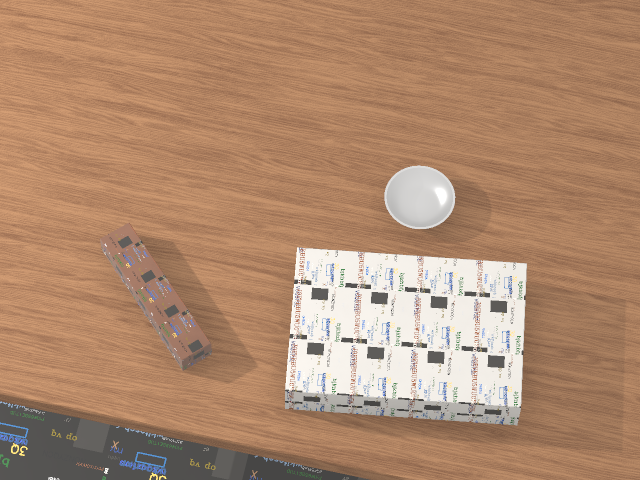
Question: Give me the range from the camera to the spot at x=66, y=246. Measure in feet. No need to be exact. Just the number.
Answer: 11

Question: is the box near x=407, y=336 further away than 20 feet from cam
Answer: no

Question: Say the depth of the bowl near x=419, y=197. Measure in feet. No need to be exact. Just the number.
Answer: 11

Question: how far between the spot at x=597, y=453 and the spot at x=430, y=272
Measure in feet. No need to be exact. Just the number.
Answer: 1

Question: Depth to the spot at x=534, y=203, please. Measure in feet. No need to be exact. Just the number.
Answer: 11

